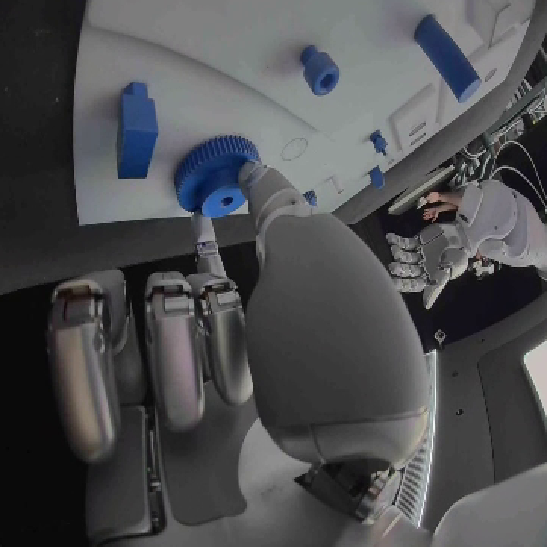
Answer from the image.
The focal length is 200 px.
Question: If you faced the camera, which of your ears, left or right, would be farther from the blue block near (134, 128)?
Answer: left

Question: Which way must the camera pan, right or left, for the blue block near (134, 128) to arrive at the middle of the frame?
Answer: left

